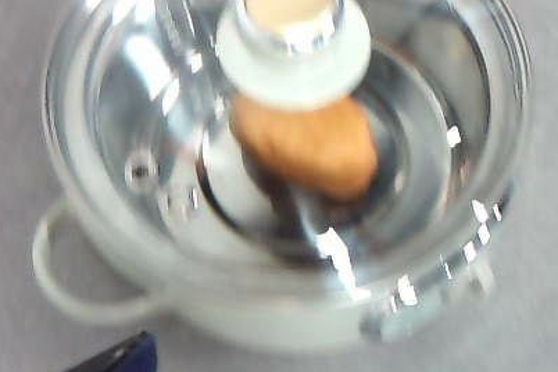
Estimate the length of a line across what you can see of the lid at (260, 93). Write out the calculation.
True size ≈ 24.0 cm
Edge pixels: (46, 84), (523, 105)
Size in the image = sqrt((523 - 46)^2 + (105 - 84)^2) = 477 px
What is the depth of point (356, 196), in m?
0.42
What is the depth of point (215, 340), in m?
0.41
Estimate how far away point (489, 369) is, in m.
0.42
